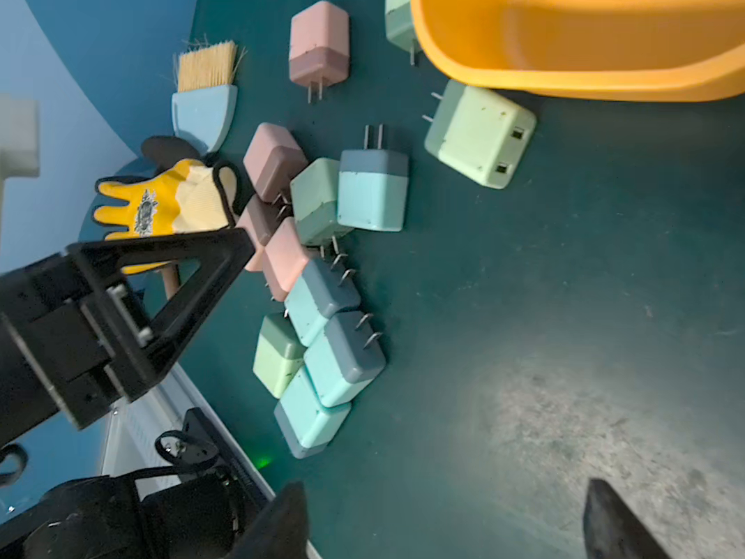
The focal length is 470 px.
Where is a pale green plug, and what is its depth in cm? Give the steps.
Position in the image: (478, 132)
Endpoints: (435, 114), (522, 155)
Size in the image = √((522 − 435)² + (155 − 114)²) = 96 px
True size ≈ 5.1 cm
Depth = focal length × true size / size in the image = 470 × 5.1 / 96 = 25.0 cm
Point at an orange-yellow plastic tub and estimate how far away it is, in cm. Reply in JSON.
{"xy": [635, 72], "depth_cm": 14.8}
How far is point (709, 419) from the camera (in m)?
0.190
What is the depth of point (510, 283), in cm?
25.0
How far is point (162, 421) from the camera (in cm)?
50.3
